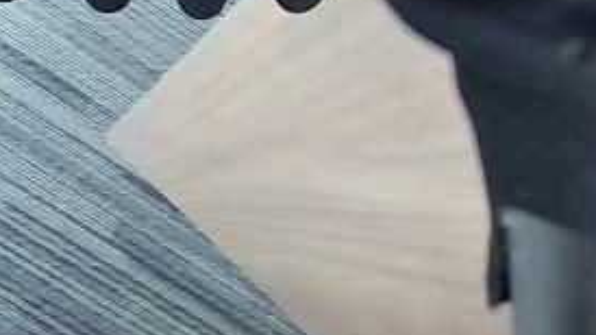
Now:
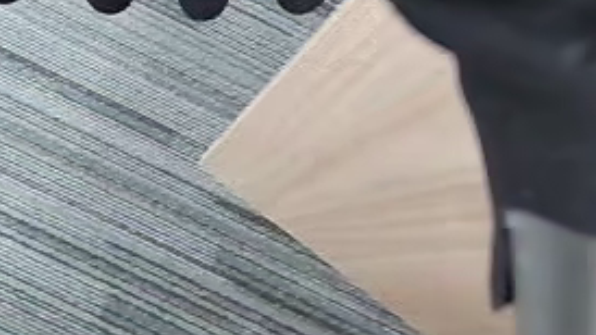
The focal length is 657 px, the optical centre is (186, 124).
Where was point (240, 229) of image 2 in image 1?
[142, 204]
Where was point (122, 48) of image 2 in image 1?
[46, 5]
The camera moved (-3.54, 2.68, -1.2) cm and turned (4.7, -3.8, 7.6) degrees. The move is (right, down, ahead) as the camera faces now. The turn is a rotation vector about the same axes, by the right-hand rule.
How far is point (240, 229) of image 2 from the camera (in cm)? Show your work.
In image 1: (142, 204)
Lens distortion: small
With the camera's turn undone = (142, 204) rotated by (-4.7, 3.8, -7.6) degrees = (200, 261)
Disparity in x = 200 - 240 = -40 px
Pixels from centre = 200 - 186 = 14 px
Depth = (focal length * move right - pixels from centre * move ahead) / disparity = (657 * (-3.54) - 14 * (-1.2)) / (-40) = (-2325.78 - (-16.8)) / (-40) = -2308.98 / (-40) = 57.7 cm
